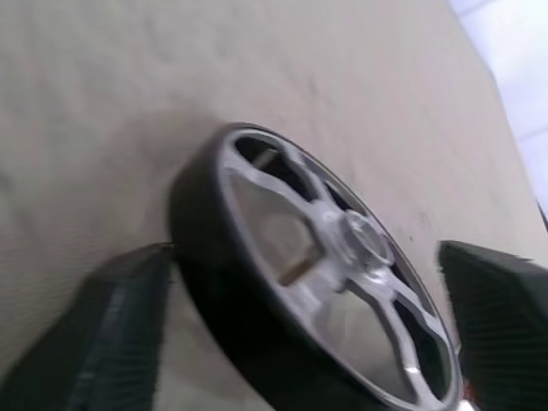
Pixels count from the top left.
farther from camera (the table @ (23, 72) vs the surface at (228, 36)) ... surface at (228, 36)
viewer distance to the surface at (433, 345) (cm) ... 14.7
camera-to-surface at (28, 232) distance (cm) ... 9.5
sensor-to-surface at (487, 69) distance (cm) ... 82.7
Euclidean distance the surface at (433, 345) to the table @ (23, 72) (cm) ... 12.9
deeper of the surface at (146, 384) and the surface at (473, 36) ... surface at (473, 36)
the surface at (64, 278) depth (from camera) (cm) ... 9.8
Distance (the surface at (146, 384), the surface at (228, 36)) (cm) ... 14.6
